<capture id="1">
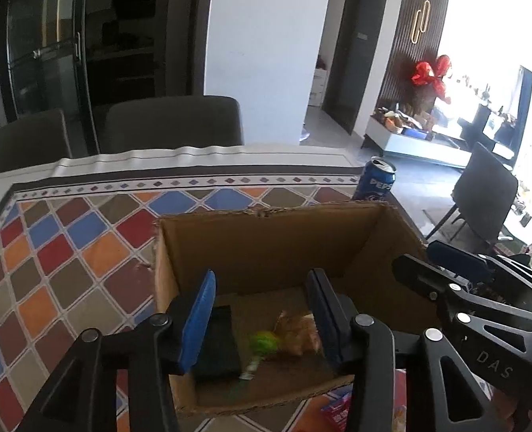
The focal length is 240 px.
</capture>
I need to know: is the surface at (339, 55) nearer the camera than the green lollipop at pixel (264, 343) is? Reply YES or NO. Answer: NO
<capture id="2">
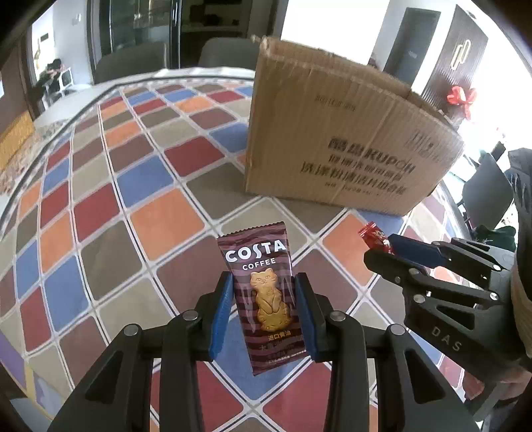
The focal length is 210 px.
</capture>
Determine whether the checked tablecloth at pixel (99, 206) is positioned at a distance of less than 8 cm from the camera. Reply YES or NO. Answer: NO
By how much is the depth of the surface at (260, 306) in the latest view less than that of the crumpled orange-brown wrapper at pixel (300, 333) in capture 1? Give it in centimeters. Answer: 12.2 cm
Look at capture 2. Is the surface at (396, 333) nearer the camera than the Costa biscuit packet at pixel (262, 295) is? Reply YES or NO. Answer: YES
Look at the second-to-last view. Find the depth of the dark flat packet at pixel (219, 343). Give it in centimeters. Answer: 23.4 cm
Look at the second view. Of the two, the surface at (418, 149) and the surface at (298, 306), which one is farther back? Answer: the surface at (418, 149)
